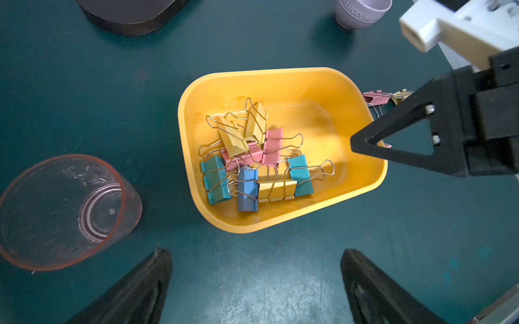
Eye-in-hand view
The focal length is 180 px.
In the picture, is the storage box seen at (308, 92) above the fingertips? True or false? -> true
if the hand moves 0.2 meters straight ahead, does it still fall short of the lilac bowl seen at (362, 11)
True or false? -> true
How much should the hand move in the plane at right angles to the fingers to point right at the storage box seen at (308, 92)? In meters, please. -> right: 0.080 meters and up: 0.045 meters
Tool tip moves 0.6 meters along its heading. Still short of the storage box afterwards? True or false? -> false
